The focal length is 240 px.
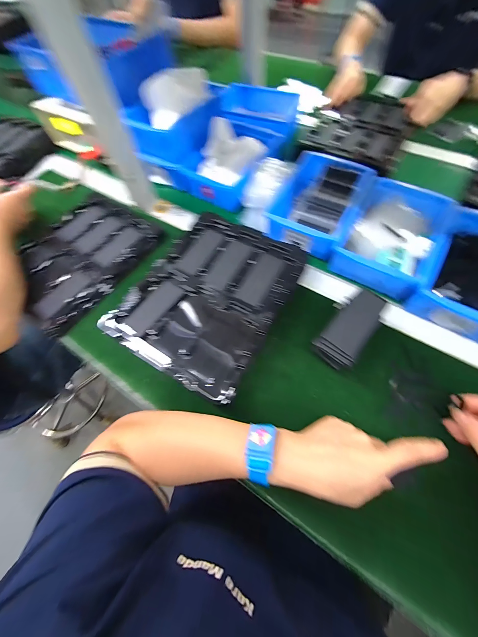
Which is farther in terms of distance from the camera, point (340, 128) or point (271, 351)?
point (340, 128)

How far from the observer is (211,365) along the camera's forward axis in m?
0.336

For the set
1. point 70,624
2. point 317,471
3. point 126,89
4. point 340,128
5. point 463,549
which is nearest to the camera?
point 70,624

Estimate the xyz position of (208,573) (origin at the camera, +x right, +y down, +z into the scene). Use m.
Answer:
(-0.026, 0.214, 0.201)

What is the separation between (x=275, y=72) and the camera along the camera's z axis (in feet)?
2.298

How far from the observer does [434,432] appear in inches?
11.97

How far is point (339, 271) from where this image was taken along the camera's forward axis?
417mm

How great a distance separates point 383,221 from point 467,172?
272 mm

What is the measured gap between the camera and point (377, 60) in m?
0.775

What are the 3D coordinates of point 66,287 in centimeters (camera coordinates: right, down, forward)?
(-30.8, -5.5, 42.6)

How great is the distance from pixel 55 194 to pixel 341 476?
73.5cm

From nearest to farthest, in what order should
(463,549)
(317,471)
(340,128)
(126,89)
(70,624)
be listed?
(70,624)
(317,471)
(463,549)
(126,89)
(340,128)

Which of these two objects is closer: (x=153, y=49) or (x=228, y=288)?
(x=228, y=288)

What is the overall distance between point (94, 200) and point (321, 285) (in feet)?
1.646

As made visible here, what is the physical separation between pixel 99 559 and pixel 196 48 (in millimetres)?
1441

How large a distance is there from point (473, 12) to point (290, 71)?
0.480 m

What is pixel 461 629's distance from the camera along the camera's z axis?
24.0 centimetres

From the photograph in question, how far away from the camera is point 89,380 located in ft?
3.439

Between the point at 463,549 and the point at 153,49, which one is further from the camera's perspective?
the point at 153,49

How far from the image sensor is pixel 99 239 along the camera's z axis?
1.624 ft

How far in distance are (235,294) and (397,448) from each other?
0.271 m

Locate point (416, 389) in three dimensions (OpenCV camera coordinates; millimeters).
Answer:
(242, 97, 326)

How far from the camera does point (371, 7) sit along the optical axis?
684mm
